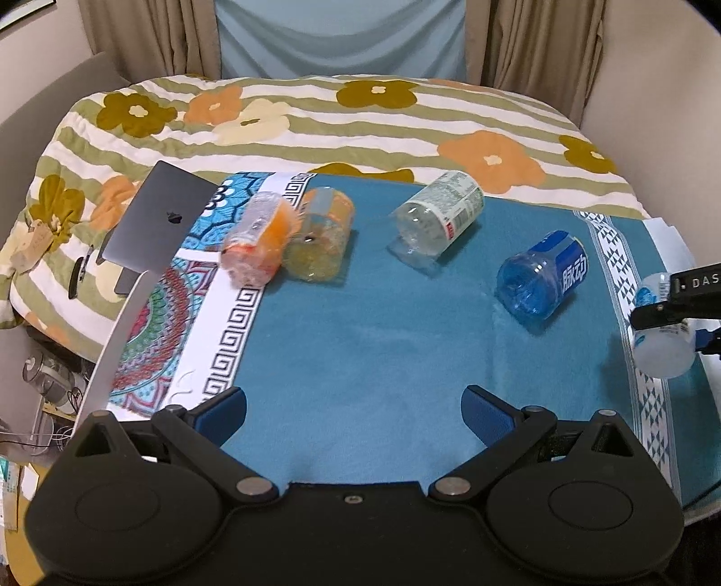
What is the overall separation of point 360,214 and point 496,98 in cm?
98.2

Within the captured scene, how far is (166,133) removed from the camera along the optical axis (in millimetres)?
882

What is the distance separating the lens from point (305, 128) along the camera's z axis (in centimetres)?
83.5

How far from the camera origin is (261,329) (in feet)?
1.007

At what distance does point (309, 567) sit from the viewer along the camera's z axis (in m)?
0.040

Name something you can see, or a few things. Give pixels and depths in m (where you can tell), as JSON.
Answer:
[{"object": "clear green-labelled cup", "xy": [440, 219]}, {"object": "teal cloth", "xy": [383, 325], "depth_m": 0.306}, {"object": "flowered striped quilt", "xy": [361, 126], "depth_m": 0.830}, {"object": "orange cup", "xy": [257, 244], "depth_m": 0.293}, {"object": "closed grey laptop", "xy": [156, 223], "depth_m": 0.566}, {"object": "yellow cup", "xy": [322, 241], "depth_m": 0.290}]

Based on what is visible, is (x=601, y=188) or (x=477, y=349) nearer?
(x=477, y=349)

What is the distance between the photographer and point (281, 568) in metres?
0.040

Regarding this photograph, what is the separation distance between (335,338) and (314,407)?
0.066m

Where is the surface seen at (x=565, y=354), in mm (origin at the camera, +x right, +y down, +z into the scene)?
(206, 41, 279)

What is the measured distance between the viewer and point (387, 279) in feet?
1.088

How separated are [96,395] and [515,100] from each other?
4.612 ft

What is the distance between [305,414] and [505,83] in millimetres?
1518

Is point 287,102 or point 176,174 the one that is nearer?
point 176,174

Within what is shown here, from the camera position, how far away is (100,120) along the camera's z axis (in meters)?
0.756

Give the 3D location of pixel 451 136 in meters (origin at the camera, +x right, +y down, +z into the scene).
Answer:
(0.266, -0.477, 0.797)

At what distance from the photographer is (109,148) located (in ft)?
2.526

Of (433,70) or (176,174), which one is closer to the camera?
(176,174)
